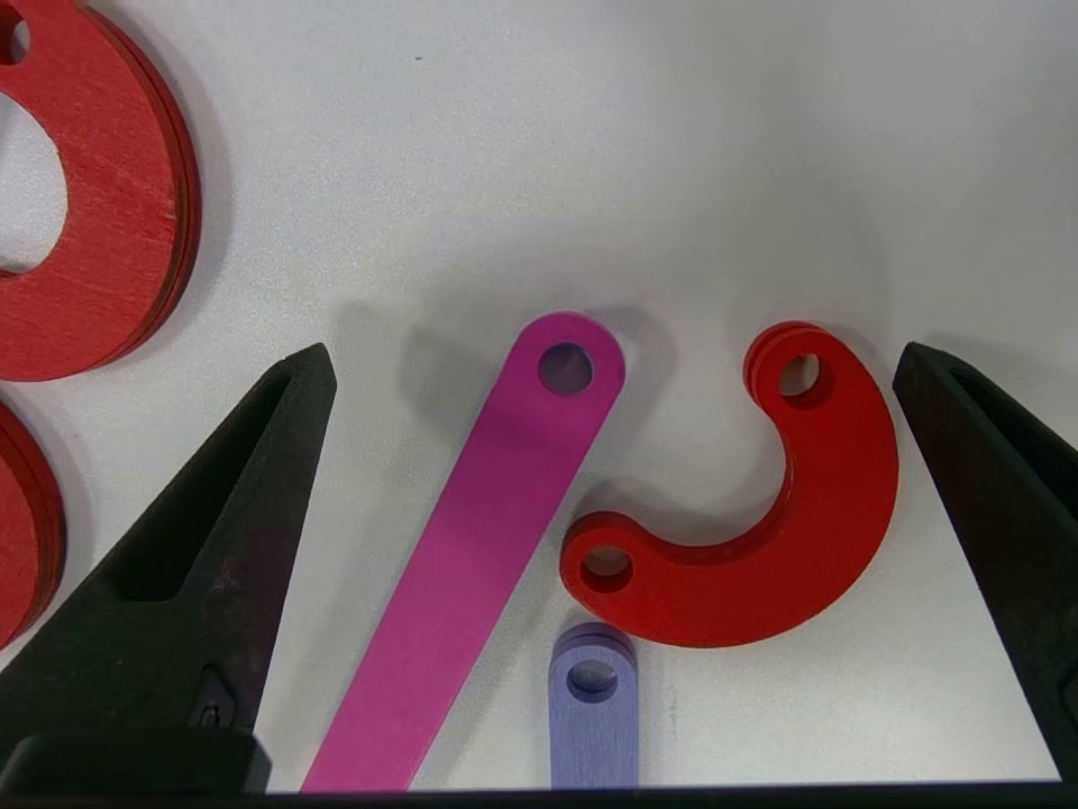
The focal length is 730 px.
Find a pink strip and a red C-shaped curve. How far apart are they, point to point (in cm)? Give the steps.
Pink strip: pixel (535, 428), depth ≈ 12.8 cm
Red C-shaped curve: pixel (724, 593), depth ≈ 13.8 cm
Gap across the image ≈ 4.8 cm
Depth gap = 13.8 − 12.8 = 1.0 cm
Straight-line distance = √(gap across the image² + depth gap²) = √(4.8² + 1.0²) = 4.9 cm
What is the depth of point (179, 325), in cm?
14.0
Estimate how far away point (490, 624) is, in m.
0.14
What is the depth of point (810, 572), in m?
0.14
